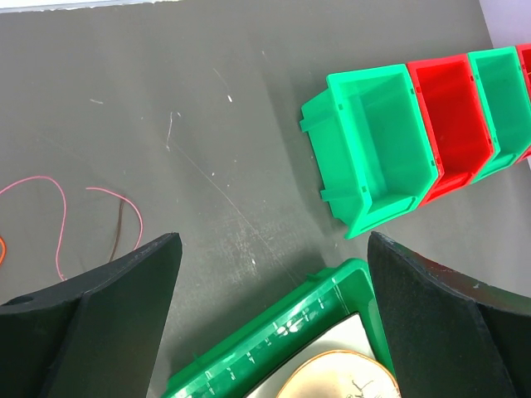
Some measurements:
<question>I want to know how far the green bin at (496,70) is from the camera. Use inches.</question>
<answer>That's 19.7 in.</answer>
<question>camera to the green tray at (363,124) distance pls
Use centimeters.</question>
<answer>Close to 44.5 cm.</answer>
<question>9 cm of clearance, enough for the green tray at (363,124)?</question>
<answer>no</answer>
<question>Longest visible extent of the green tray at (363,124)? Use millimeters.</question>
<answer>around 187 mm</answer>
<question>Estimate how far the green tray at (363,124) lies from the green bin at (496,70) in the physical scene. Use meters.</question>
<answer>About 0.253 m, straight-line.</answer>
